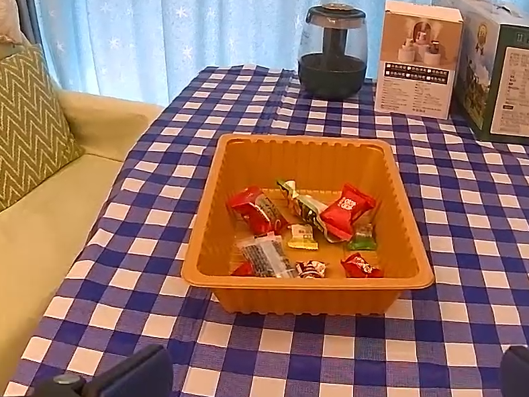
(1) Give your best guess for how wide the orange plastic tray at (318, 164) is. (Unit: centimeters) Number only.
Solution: 21.4
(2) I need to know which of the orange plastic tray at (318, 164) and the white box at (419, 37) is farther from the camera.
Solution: white box
